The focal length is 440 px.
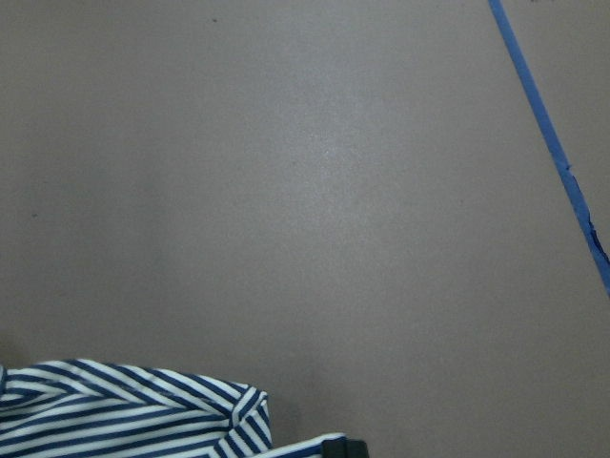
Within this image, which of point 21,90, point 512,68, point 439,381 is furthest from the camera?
point 512,68

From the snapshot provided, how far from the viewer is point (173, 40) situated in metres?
0.306

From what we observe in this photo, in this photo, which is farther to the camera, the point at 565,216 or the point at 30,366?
the point at 565,216

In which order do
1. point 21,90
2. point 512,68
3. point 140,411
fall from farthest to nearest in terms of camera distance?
point 512,68
point 21,90
point 140,411

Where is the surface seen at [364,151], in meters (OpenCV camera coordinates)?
(0.038, -0.049, 0.284)

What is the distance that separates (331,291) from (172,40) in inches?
8.11

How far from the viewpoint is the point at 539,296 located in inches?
10.08

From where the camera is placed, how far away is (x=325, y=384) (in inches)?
9.00

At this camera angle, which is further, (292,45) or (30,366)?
(292,45)

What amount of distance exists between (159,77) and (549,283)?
27.7cm

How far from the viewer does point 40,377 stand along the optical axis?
21.2 centimetres

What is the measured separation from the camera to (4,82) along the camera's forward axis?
28.3 cm

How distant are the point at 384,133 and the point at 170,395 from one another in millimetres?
201

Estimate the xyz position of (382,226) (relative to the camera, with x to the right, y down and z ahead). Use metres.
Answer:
(0.046, -0.001, 0.265)

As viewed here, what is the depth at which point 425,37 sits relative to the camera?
1.069 feet

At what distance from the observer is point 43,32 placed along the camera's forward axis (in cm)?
30.0

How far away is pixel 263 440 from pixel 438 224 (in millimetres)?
156

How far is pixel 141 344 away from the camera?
0.752 ft

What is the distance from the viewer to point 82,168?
264 mm

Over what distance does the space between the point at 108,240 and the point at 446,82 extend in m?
0.246

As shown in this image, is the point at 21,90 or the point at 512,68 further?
the point at 512,68

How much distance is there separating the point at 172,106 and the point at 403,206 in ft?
0.528

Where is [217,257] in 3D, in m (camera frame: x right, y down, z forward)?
(-0.050, 0.017, 0.250)
